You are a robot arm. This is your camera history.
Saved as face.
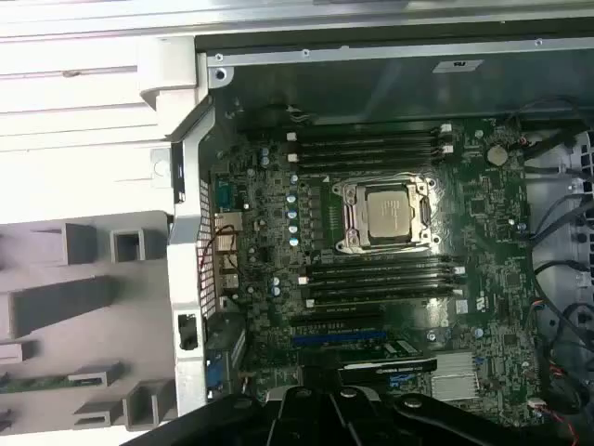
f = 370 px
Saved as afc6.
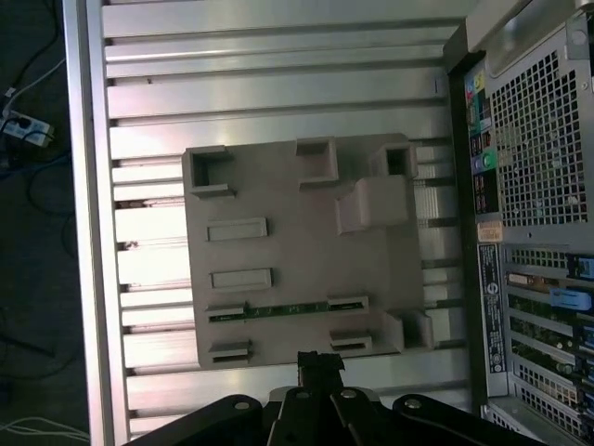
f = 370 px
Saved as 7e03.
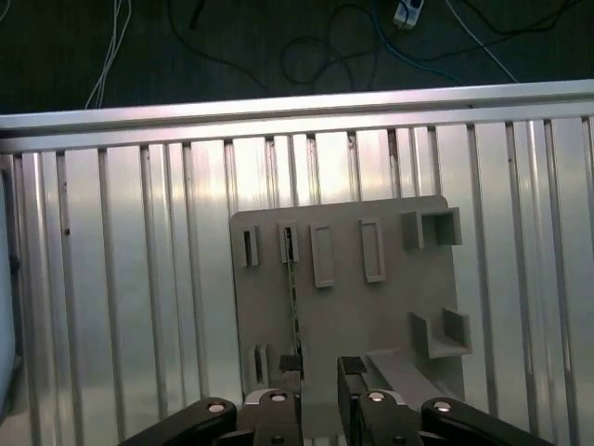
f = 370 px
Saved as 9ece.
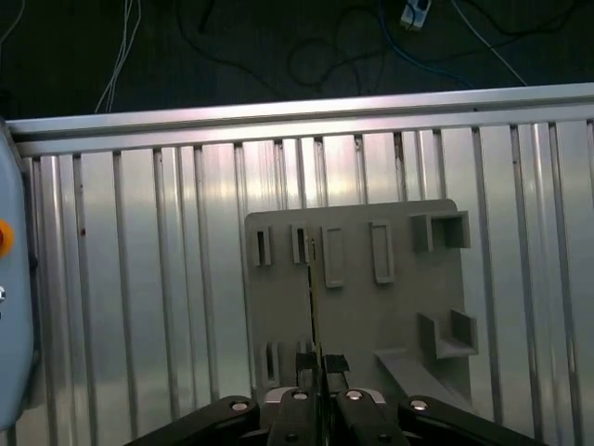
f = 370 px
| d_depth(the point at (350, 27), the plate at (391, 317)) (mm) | 837 |
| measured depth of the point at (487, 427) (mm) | 94 |
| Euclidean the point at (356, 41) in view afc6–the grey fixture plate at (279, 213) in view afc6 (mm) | 185 |
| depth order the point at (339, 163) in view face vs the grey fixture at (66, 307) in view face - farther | point at (339, 163) in view face |
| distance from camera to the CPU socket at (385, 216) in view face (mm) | 351 |
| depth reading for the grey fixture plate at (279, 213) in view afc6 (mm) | 344 |
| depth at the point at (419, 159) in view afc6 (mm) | 357 |
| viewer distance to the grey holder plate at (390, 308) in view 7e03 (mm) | 346 |
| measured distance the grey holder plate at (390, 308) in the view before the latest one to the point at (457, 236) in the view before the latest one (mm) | 90 |
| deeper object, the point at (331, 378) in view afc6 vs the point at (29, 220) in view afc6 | point at (29, 220) in view afc6 |
